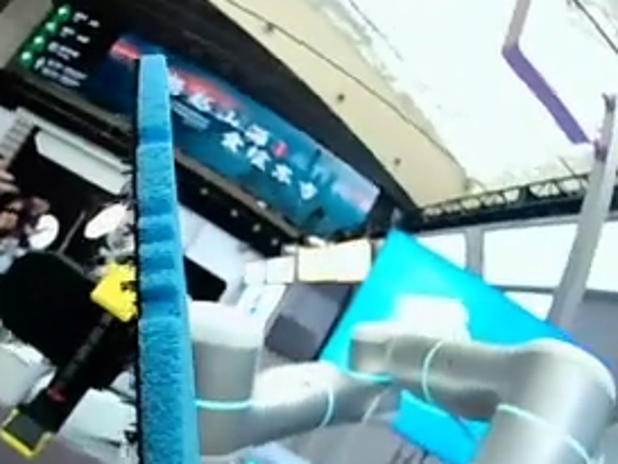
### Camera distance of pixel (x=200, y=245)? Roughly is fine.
about 7.2m

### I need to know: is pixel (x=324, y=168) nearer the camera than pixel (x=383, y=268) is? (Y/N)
N

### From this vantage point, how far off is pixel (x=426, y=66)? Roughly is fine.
about 5.3m

